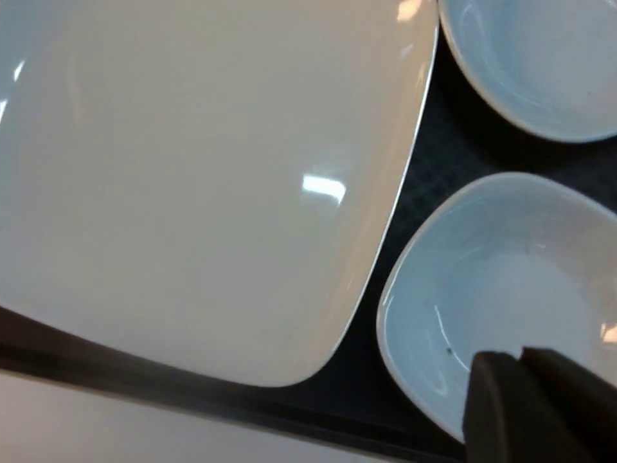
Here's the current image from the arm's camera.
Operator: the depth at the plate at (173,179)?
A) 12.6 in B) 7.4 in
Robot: A)
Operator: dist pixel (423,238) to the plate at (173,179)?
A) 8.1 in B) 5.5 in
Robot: B)
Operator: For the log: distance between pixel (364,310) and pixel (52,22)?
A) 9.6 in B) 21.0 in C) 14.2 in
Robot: A)
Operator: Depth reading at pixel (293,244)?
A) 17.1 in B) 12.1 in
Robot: B)
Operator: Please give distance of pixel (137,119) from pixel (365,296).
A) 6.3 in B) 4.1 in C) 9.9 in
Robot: A)
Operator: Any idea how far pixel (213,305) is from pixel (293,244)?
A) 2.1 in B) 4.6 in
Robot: A)
